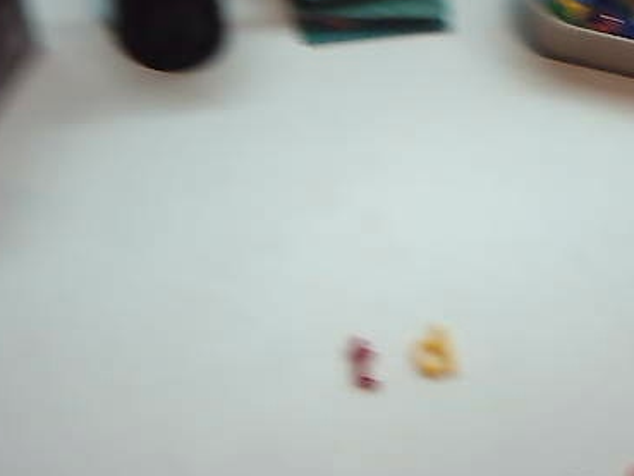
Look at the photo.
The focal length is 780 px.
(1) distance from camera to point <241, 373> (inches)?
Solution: 19.1 inches
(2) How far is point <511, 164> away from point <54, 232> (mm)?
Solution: 323 millimeters
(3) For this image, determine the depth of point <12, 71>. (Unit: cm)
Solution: 56.0 centimeters
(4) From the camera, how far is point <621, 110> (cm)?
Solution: 61.7 centimeters
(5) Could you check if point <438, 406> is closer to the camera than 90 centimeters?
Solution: yep
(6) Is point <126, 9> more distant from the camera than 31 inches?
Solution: nope
